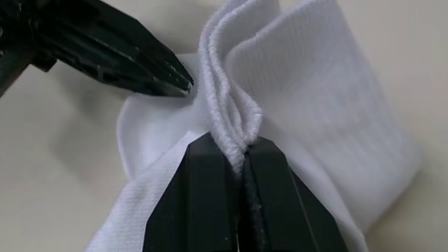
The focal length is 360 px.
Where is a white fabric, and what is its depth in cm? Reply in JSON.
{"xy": [287, 79], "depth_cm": 11.4}
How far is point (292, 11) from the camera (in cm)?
10.5
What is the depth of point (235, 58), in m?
0.101
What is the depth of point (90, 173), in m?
0.187
